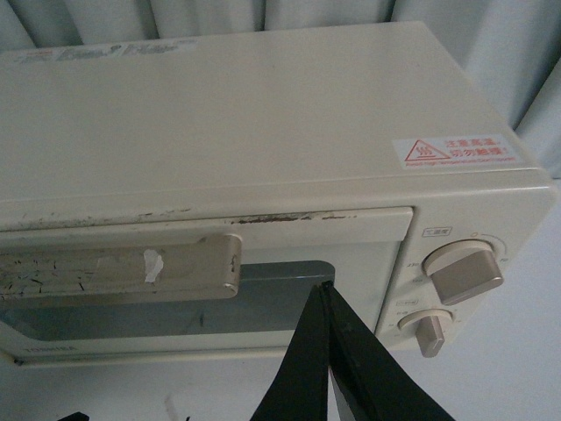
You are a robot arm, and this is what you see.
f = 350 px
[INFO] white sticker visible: Yep.
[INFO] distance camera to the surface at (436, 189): 5.8 inches.
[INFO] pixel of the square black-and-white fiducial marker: Not in the image.
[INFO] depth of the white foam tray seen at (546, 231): Not visible.
